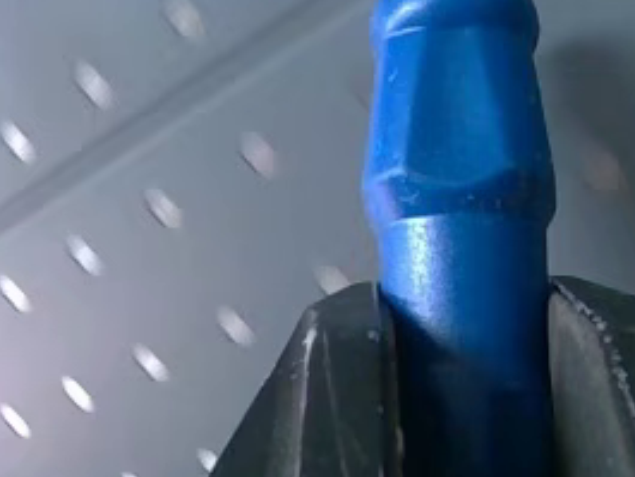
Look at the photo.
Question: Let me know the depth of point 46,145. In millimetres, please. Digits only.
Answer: 174

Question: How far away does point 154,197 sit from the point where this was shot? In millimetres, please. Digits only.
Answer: 166

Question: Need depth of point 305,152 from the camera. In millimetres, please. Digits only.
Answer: 148

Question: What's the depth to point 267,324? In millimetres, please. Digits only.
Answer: 165

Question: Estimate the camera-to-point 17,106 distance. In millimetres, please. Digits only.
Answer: 173

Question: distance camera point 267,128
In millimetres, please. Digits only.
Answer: 150

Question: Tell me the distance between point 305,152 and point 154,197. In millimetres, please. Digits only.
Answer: 32

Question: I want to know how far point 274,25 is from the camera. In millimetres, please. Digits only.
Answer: 143

